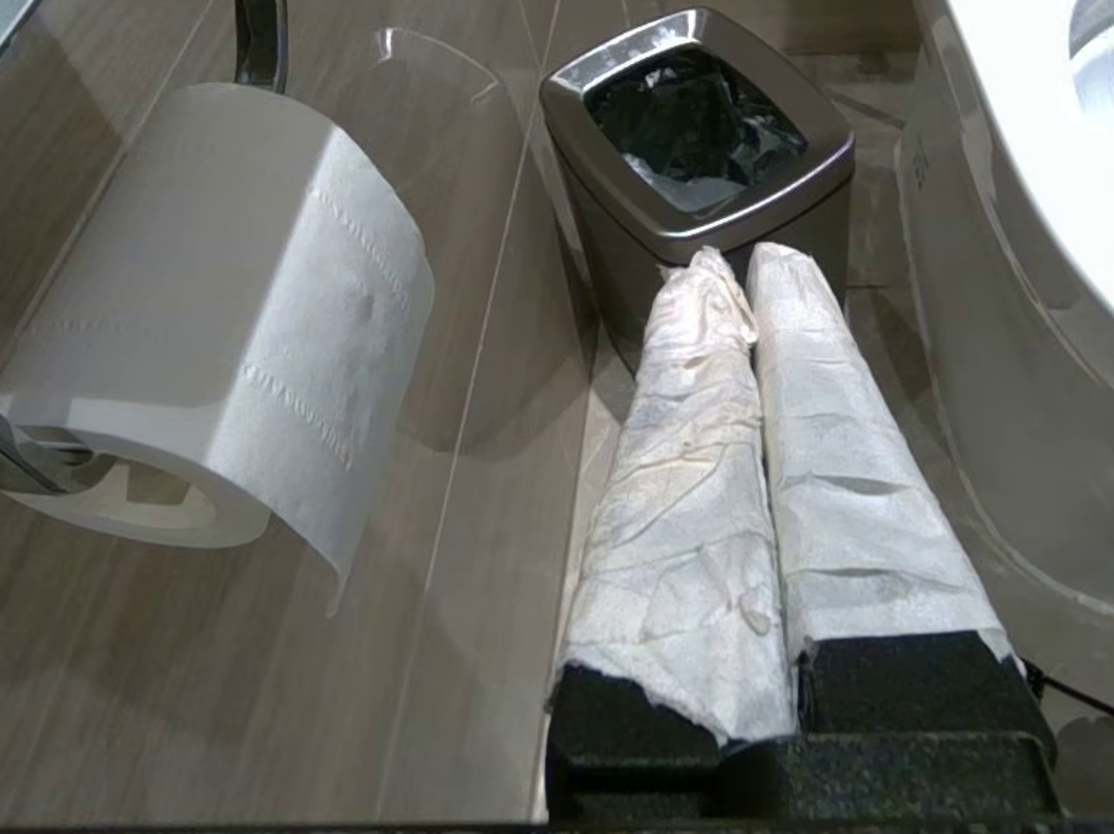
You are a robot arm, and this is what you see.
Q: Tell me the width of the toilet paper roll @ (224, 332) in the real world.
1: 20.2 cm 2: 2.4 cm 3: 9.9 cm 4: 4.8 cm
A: 3
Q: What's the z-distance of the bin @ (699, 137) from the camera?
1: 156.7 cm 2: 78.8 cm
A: 2
